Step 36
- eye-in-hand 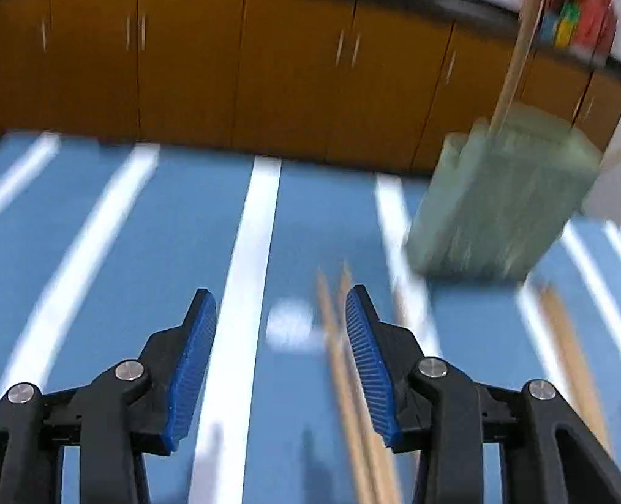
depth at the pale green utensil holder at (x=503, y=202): 25.3 cm
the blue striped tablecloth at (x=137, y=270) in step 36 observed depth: 27.2 cm
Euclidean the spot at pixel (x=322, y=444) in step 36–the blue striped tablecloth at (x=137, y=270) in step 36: 18.5 cm
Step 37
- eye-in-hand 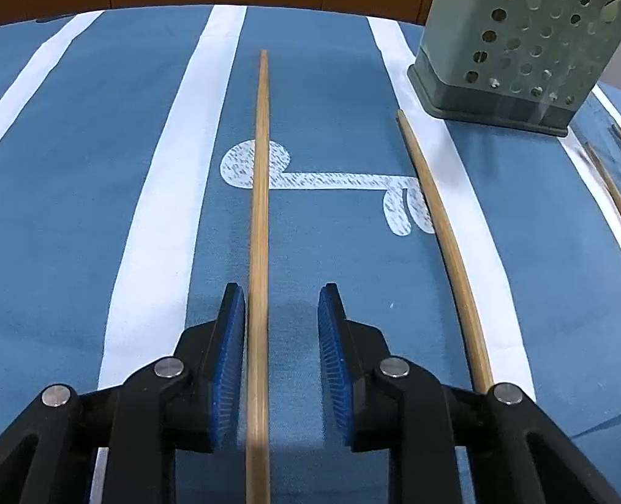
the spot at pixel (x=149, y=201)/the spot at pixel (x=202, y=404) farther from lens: the spot at pixel (x=149, y=201)
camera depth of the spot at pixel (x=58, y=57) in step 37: 20.5 cm
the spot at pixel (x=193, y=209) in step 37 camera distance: 15.3 cm
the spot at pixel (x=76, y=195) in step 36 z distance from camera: 31.3 cm
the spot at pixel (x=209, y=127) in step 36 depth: 139.6 cm
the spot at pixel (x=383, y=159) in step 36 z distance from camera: 156.8 cm
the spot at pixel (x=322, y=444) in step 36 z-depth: 21.0 cm
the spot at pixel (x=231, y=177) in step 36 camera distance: 37.7 cm
